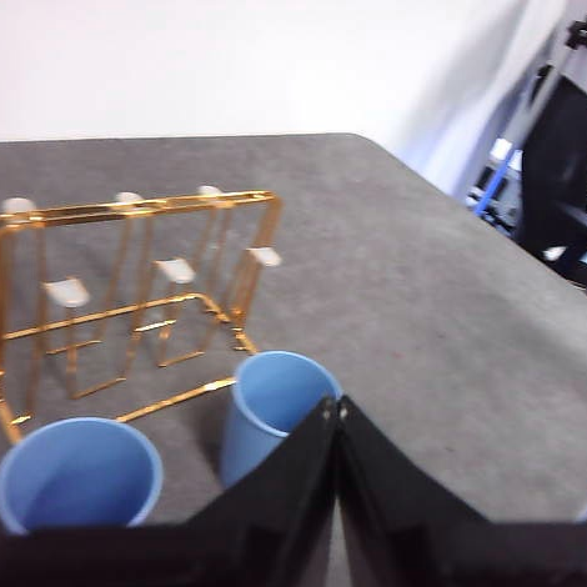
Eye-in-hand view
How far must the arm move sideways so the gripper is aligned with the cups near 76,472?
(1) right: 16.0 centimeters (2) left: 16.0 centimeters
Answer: (2) left: 16.0 centimeters
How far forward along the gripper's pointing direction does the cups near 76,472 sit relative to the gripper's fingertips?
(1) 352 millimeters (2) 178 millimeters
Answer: (2) 178 millimeters
